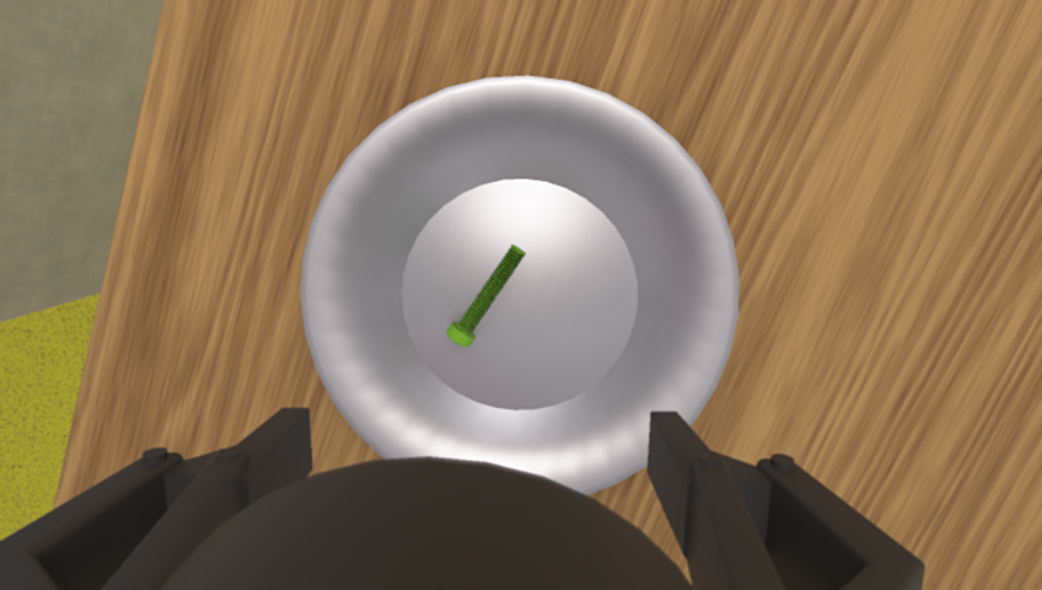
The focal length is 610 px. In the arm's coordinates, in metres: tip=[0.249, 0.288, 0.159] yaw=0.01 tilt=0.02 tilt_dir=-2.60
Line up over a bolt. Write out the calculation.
Bolt: at (484, 299)
Where the gripper would land: (500, 327)
Offset right in the picture ≈ -0.007 m
Offset up in the picture ≈ 0.015 m
Picture right, in the arm's axes = (cos(yaw), sin(yaw)) = (cos(0.01), sin(0.01)) = (1.000, 0.010)
Picture up, in the arm's axes = (-sin(yaw), cos(yaw)) = (-0.010, 1.000)
Move = offset right · picture right + offset up · picture up = -0.007 · (1.000, 0.010) + 0.015 · (-0.010, 1.000) = (-0.007, 0.015) m
New position = tip + move = (0.249, 0.288) + (-0.007, 0.015) = (0.242, 0.303) m
Length of the move = √((-0.007)² + 0.015²) = 0.017 m
Lined up to begin with (within 0.02 m)? 0.017 < 0.02, so yes
